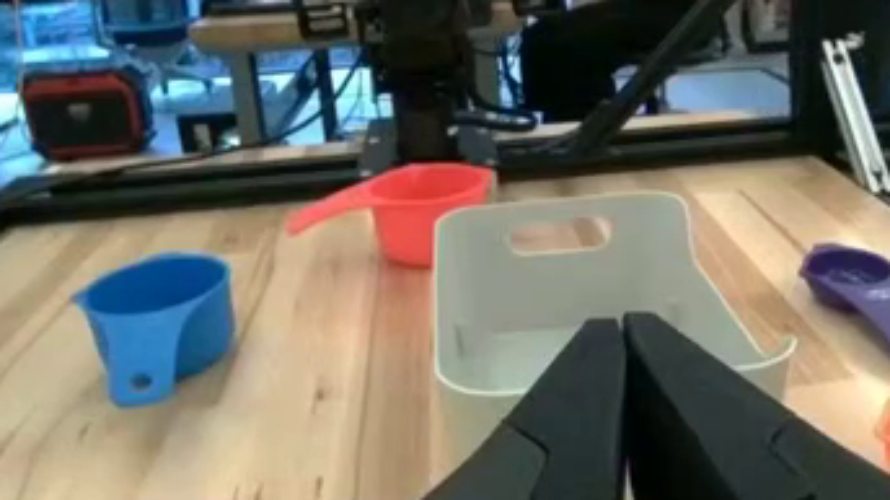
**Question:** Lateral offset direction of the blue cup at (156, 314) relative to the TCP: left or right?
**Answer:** Left

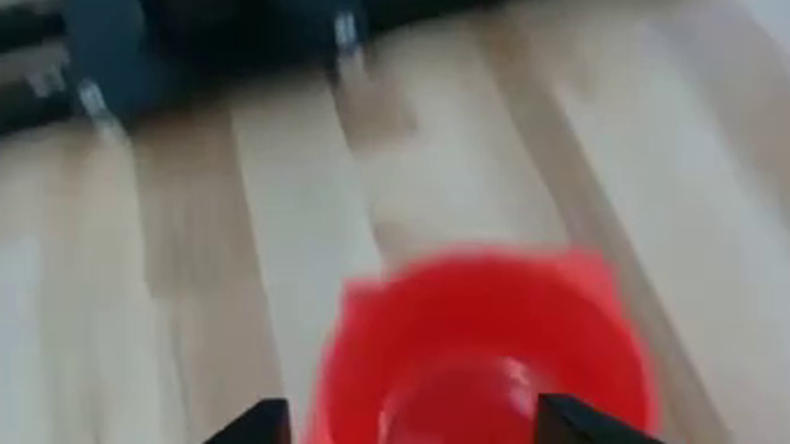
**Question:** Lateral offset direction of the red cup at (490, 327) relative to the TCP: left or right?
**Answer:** Right

